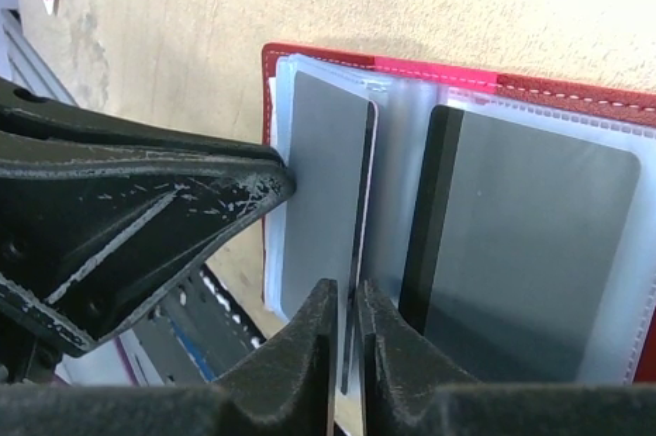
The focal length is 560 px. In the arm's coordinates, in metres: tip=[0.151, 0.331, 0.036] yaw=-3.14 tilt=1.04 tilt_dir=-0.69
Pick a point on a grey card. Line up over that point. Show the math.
Grey card: at (325, 196)
Where the gripper would land: (412, 269)
Offset right in the image ≈ -0.024 m
Offset up in the image ≈ 0.019 m
Image right, in the arm's axes = (cos(yaw), sin(yaw)) = (cos(-3.14), sin(-3.14)) = (-1.000, -0.002)
Image up, in the arm's axes = (-sin(yaw), cos(yaw)) = (0.002, -1.000)
Move = offset right × image right + offset up × image up = -0.024 × (-1.000, -0.002) + 0.019 × (0.002, -1.000) = (0.024, -0.019) m
Target = tip + move = (0.151, 0.331) + (0.024, -0.019) = (0.175, 0.312) m
Length of the move = √(0.024² + (-0.019)²) = 0.031 m
Already lined up (within 0.02 m)? 0.031 ≥ 0.02, so no
